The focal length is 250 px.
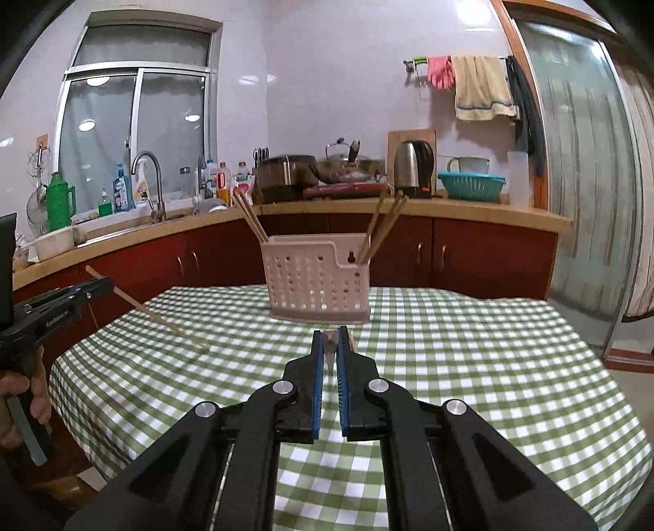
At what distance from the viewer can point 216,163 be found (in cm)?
137.5

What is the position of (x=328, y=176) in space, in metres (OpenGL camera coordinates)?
(-0.002, 0.425, -1.022)

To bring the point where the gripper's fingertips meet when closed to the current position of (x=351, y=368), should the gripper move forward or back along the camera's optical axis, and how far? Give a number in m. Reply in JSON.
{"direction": "back", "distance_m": 0.041}

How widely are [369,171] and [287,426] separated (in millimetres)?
1080

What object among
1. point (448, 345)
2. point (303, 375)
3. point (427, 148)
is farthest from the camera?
point (427, 148)

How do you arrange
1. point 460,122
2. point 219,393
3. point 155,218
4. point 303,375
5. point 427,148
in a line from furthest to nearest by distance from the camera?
point 155,218, point 460,122, point 427,148, point 219,393, point 303,375

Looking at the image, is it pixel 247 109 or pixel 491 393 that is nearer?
pixel 491 393

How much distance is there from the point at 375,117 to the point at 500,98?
68.4 cm

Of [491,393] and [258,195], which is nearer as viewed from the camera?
[491,393]

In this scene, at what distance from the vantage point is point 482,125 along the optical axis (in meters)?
0.847

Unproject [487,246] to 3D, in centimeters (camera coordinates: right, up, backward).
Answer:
(42.4, 7.7, -57.3)

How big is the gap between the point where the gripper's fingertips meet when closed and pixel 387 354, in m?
0.238

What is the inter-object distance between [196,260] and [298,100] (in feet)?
4.232

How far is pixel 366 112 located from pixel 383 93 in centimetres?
15.5

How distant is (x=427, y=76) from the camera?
89.1 centimetres

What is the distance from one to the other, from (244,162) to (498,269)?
1.337 meters

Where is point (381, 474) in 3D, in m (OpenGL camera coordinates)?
(0.046, -0.173, -0.164)

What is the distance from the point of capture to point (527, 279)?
20.53 inches

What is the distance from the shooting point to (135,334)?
15.49 inches

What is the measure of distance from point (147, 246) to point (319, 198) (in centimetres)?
68.1

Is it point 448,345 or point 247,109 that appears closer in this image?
point 448,345

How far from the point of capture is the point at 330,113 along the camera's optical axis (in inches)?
50.74

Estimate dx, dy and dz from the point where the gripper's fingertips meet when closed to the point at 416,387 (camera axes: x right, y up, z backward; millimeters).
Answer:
(104, -98, -137)

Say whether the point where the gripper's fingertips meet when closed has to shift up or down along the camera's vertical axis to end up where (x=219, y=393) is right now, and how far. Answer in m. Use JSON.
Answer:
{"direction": "down", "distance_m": 0.112}

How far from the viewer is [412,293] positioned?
53.7 centimetres

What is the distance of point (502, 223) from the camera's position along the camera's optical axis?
0.516 m

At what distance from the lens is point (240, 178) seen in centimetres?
125.2
